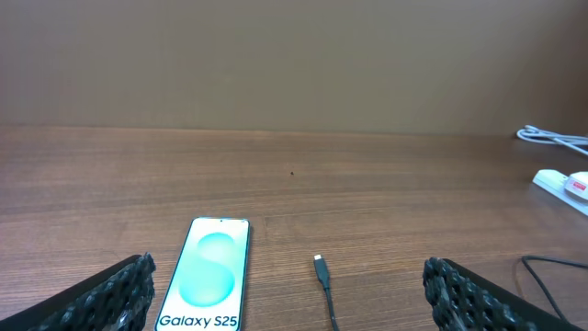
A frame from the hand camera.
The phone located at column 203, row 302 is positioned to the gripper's left.
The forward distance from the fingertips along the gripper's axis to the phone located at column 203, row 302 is 0.113 meters.
